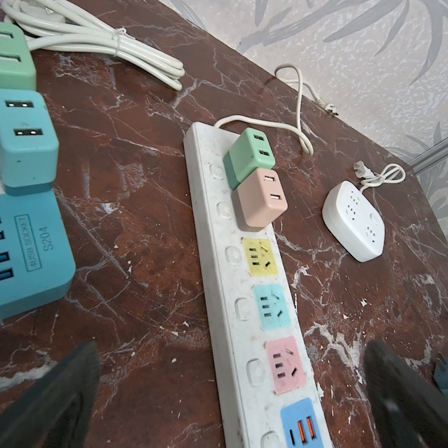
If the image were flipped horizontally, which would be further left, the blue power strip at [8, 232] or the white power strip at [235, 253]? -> the white power strip
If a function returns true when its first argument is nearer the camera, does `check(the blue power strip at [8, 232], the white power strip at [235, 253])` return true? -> yes
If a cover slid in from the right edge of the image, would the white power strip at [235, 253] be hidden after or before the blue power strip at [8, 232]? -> before
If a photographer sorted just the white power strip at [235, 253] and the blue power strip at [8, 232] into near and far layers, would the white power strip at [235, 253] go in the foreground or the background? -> the background
